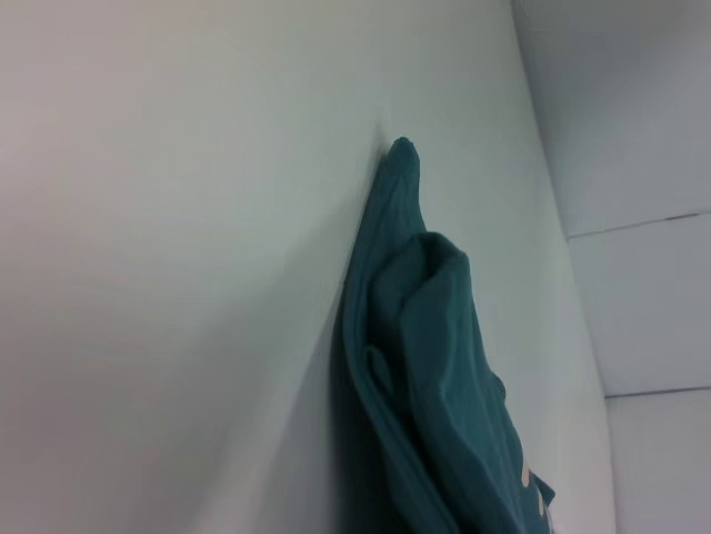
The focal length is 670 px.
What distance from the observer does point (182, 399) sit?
165mm

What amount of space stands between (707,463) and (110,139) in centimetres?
119.3

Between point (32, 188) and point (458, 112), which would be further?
point (458, 112)

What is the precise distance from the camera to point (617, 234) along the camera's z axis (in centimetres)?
105.9

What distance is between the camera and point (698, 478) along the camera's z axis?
109.3 cm

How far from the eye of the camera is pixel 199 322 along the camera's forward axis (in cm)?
17.6

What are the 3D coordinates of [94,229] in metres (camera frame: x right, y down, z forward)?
(-0.055, -0.009, 0.148)

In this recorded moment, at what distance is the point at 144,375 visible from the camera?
0.508 feet

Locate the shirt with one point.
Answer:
[433,368]

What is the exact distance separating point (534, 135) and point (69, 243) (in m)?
0.88

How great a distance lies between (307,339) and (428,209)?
0.595 feet

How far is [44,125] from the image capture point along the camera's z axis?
0.14 meters

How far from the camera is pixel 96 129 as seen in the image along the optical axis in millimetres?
154

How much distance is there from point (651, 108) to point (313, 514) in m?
0.89

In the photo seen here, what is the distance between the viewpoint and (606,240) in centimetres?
107.1

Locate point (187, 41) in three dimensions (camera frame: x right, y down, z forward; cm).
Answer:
(-4.5, -6.5, 19.2)

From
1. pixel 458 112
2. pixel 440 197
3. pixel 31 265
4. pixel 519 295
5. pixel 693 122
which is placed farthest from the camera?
pixel 693 122

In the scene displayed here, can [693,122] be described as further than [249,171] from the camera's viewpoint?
Yes
